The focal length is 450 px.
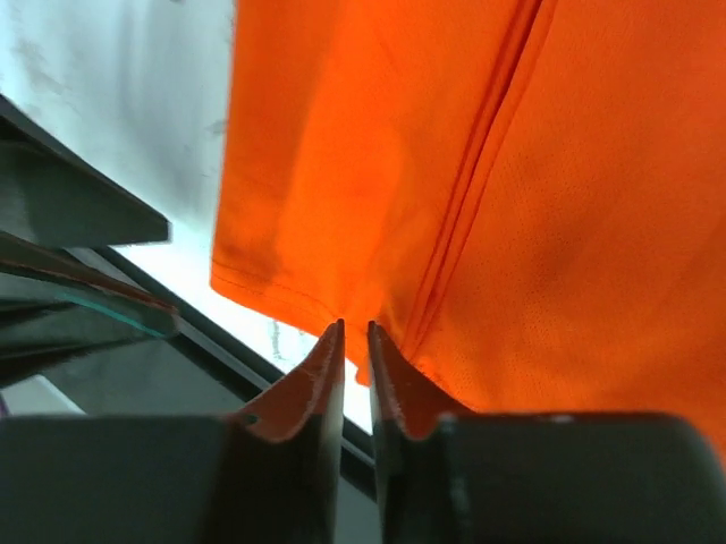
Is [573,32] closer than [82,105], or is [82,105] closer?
[573,32]

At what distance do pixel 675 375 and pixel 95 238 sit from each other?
22.9 cm

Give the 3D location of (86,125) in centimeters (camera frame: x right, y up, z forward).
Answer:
(-14.4, 7.8, 23.0)

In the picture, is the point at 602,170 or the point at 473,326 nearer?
the point at 602,170

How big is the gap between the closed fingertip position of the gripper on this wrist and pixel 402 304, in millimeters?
21

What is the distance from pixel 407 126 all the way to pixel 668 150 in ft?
0.245

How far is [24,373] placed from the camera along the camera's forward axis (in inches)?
5.85

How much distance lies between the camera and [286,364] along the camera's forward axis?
21.9cm

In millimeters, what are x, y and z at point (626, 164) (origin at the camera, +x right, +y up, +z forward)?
(74, 30, 123)

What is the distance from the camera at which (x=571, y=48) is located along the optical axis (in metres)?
0.115

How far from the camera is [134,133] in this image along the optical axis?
21.6cm

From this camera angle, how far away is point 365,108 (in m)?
0.154

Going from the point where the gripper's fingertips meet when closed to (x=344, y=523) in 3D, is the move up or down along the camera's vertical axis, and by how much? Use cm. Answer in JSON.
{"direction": "down", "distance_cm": 11.2}

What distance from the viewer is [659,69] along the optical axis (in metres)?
0.111

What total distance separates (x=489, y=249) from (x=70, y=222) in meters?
0.172

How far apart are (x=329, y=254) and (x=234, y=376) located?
10.7 cm

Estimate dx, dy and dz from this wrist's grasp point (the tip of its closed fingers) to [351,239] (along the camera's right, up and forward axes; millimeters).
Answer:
(-2, 34, 23)

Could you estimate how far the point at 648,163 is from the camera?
12.1cm

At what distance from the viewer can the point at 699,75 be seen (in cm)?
10.9

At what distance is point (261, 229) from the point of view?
19.1cm

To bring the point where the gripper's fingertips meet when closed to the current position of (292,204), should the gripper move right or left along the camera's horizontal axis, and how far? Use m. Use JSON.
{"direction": "left", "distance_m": 0.026}

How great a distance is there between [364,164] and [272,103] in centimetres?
4.6

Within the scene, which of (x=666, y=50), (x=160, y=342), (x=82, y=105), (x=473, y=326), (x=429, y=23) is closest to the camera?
(x=666, y=50)

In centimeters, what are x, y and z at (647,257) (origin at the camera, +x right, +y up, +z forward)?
(8.5, 0.5, 13.0)

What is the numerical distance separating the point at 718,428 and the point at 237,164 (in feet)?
0.631

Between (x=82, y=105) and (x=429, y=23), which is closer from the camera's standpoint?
(x=429, y=23)

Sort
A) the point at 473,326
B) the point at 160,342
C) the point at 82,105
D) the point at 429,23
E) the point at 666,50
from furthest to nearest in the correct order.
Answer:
the point at 160,342, the point at 82,105, the point at 473,326, the point at 429,23, the point at 666,50
